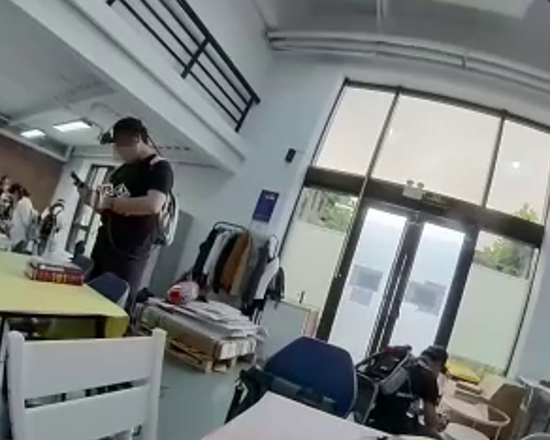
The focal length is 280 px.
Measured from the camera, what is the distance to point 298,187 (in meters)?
4.427

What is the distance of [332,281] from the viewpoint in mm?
3839

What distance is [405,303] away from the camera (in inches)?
130.42

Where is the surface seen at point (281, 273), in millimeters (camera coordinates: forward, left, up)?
(3673, -67, -671)

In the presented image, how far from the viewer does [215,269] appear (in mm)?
3817

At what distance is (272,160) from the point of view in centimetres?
455.0

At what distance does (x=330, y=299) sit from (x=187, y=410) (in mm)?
2439

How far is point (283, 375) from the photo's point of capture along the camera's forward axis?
45.90 inches

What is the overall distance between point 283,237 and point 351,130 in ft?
6.590

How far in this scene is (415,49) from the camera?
3.810 meters

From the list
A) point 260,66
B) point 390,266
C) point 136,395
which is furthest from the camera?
point 260,66

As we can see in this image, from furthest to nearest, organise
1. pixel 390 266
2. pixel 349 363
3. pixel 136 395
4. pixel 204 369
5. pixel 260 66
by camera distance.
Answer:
pixel 260 66 → pixel 390 266 → pixel 204 369 → pixel 349 363 → pixel 136 395

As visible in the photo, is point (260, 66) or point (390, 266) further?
point (260, 66)

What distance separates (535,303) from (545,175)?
6.450ft

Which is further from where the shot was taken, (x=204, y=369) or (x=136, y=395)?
(x=204, y=369)

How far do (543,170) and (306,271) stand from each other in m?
3.816

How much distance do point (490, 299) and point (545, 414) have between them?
1.722m

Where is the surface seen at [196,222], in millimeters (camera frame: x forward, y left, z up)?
(4795, 1230, -23)

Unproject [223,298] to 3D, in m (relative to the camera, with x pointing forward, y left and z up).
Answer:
(3.804, 0.709, -0.991)

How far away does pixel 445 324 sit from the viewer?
9.699 feet

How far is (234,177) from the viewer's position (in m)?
4.742

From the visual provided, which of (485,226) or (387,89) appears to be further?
(387,89)

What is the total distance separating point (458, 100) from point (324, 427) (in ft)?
16.082
